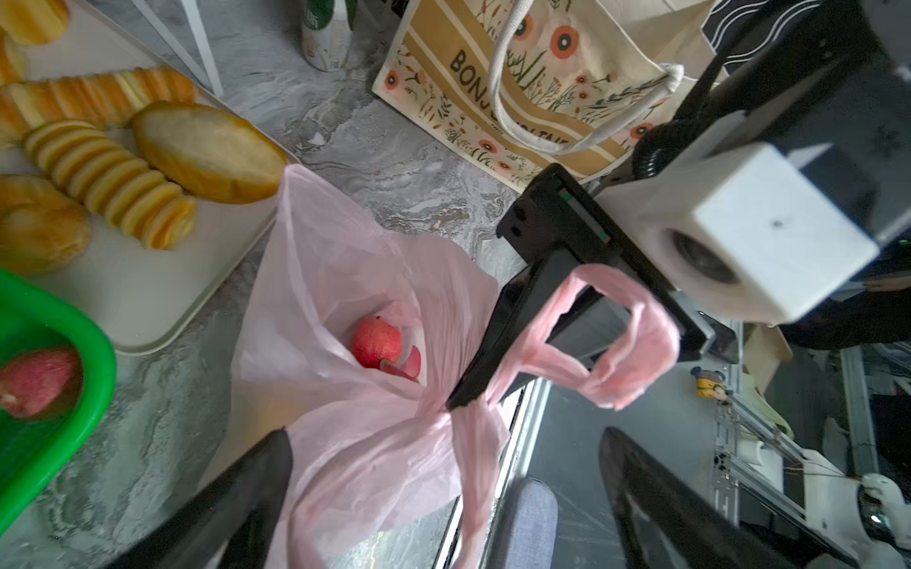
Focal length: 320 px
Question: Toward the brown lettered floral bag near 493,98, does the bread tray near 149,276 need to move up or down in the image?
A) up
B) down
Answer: A

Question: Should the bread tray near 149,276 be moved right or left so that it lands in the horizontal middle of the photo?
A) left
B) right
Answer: B

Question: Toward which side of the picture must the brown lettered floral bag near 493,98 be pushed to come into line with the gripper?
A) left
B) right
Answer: A

